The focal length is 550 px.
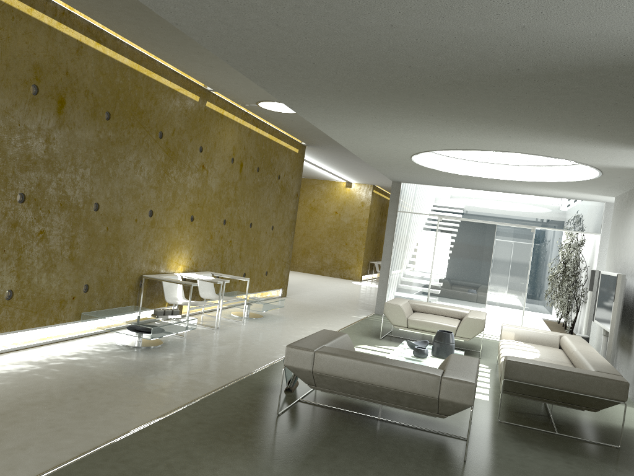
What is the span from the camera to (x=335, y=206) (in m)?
18.9

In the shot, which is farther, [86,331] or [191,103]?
[191,103]

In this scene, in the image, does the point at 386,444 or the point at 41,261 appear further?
the point at 41,261

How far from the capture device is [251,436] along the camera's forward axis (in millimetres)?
3904

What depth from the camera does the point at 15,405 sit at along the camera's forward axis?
390 cm

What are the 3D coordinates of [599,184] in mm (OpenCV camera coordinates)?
(4072, -772, 7910)

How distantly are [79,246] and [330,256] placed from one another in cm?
1340

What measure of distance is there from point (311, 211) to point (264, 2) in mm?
16157

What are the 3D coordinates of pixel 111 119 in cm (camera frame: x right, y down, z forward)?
(-226, -130, 606)

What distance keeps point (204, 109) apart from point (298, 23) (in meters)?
4.86

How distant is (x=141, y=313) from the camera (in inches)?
249

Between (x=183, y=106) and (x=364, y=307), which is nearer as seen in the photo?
(x=183, y=106)

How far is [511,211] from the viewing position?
1037cm

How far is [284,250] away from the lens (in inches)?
453

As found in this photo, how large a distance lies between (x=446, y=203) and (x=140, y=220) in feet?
20.3

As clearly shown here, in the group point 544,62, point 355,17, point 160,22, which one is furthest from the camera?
point 160,22

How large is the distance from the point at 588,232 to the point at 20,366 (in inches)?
362

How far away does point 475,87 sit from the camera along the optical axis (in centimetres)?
404

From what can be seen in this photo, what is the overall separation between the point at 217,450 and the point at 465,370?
1.96m

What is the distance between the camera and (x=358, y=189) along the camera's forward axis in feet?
61.2

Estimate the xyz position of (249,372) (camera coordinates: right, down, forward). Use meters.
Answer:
(-0.68, 1.36, 5.56)

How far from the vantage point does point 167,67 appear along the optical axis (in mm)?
6871

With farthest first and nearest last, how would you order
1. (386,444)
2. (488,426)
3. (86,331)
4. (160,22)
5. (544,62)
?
1. (86,331)
2. (160,22)
3. (488,426)
4. (386,444)
5. (544,62)
